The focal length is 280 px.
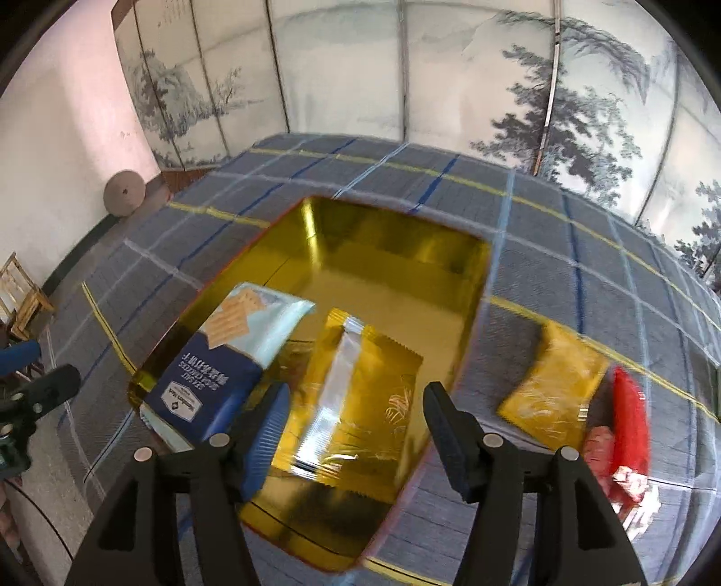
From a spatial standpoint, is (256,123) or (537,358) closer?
(537,358)

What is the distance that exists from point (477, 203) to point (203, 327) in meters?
0.34

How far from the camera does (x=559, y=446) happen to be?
0.14 meters

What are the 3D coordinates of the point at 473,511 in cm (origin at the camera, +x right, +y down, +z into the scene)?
(7.1, 12.0, 12.4)

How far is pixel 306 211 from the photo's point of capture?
0.25 m

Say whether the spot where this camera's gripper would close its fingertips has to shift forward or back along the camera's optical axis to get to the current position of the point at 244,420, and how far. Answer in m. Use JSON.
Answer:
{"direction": "back", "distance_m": 0.046}

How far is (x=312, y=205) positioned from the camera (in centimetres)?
24.8

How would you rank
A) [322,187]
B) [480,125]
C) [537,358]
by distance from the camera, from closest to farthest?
[537,358], [322,187], [480,125]

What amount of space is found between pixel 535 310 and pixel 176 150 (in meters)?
2.06

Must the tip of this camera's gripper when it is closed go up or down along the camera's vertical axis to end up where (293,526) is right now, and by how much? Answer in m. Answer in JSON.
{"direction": "down", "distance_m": 0.090}

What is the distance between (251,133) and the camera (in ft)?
3.52

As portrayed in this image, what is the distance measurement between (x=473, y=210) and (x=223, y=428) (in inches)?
13.31

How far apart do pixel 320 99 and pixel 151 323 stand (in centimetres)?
103.8

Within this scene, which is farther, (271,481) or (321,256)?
(321,256)

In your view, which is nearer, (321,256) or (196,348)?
(196,348)

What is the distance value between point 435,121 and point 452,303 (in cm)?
87.4

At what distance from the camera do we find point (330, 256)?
0.26 m

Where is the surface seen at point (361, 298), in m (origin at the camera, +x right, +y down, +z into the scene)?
(0.005, -0.011, 0.228)

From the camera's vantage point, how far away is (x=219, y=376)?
0.13 meters

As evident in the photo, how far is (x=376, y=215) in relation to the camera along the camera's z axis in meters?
0.23

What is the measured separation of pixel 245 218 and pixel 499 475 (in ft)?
1.19

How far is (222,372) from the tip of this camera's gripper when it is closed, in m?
0.07

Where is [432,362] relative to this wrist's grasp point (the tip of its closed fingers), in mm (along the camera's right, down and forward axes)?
(54, -1, 60)

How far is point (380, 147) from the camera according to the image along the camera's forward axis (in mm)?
450

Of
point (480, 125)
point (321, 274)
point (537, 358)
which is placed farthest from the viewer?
point (480, 125)

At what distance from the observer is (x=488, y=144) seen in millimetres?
723

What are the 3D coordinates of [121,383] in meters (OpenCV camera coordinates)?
(-0.220, 0.067, 0.185)
